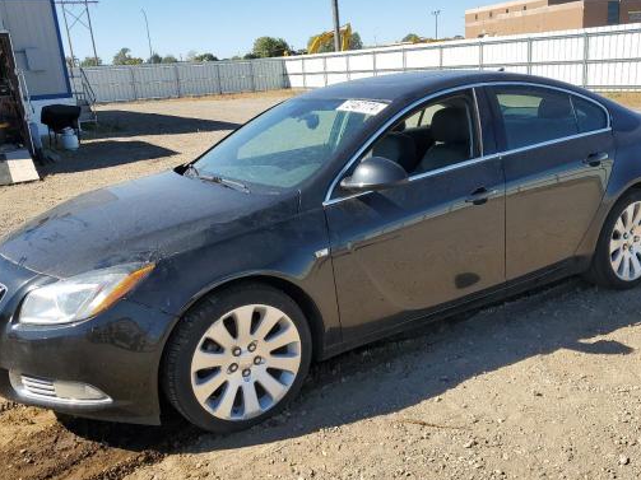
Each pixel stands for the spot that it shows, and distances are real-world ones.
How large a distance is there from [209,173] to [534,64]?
23.1m

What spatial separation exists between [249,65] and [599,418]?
41944 mm

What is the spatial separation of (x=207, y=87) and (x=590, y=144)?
136ft

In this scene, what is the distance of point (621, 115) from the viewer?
4.73 metres

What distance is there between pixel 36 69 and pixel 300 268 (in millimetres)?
20415

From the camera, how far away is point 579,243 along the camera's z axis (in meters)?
4.46

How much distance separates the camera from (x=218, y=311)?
10.1 ft

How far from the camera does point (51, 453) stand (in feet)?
10.6

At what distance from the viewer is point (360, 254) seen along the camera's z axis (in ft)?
11.5

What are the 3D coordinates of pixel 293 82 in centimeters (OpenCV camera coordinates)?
(-166, -988, 4127)

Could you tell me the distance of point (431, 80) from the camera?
4.09 metres

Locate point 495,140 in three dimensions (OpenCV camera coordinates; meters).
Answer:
(1.09, -0.62, 4.05)

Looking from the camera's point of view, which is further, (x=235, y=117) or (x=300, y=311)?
(x=235, y=117)

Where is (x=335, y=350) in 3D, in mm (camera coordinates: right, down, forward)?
(84, 610, 3573)

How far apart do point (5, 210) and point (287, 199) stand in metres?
7.81

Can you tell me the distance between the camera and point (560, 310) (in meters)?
4.52

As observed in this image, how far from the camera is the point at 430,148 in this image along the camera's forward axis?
410 centimetres

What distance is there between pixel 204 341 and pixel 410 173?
1.54 metres

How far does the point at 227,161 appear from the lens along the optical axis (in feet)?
14.1

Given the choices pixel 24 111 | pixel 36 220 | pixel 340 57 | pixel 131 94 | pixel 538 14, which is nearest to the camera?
pixel 36 220

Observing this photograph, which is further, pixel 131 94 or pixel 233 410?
pixel 131 94

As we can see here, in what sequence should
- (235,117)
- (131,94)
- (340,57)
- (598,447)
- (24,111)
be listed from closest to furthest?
(598,447) < (24,111) < (235,117) < (340,57) < (131,94)
